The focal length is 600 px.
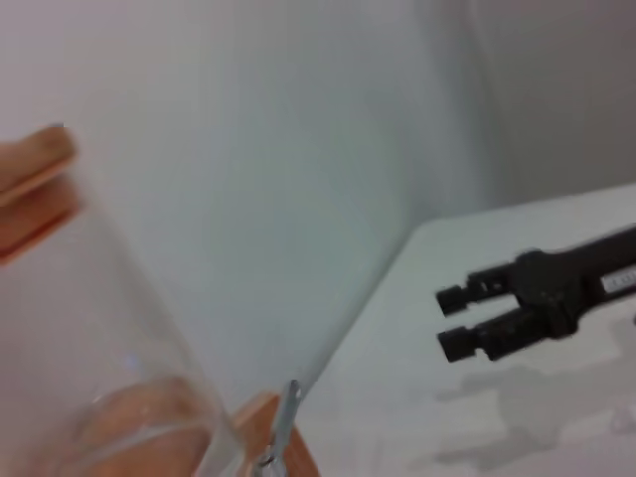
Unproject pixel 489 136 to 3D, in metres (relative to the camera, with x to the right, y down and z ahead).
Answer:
(0.293, -0.173, 1.001)

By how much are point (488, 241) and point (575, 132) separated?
46.7cm

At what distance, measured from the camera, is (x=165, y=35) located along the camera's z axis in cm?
48.5

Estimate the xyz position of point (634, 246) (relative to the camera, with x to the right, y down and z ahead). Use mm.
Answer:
(171, 3, 324)

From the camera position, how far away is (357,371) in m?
0.52

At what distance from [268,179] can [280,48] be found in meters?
0.14

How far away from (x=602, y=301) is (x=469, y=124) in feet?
2.15

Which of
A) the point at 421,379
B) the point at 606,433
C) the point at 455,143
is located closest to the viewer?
the point at 606,433

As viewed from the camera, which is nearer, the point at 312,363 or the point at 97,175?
the point at 97,175

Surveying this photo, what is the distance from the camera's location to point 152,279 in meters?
0.45

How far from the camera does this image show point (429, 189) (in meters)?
0.81

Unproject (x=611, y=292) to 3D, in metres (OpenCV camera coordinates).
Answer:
(0.161, 0.027, 0.327)

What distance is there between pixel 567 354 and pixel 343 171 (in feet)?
1.03

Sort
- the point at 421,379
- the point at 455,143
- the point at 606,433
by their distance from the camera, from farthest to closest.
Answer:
the point at 455,143 → the point at 421,379 → the point at 606,433

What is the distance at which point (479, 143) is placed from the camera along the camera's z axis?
96.4cm

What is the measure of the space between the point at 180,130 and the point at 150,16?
0.09 m

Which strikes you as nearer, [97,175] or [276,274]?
[97,175]

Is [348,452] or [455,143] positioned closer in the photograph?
[348,452]

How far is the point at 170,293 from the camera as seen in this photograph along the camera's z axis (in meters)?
0.46

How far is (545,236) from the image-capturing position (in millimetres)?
589

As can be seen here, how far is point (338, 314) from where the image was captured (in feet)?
2.01

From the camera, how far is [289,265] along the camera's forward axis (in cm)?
56.6

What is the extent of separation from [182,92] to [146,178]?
8.4 cm
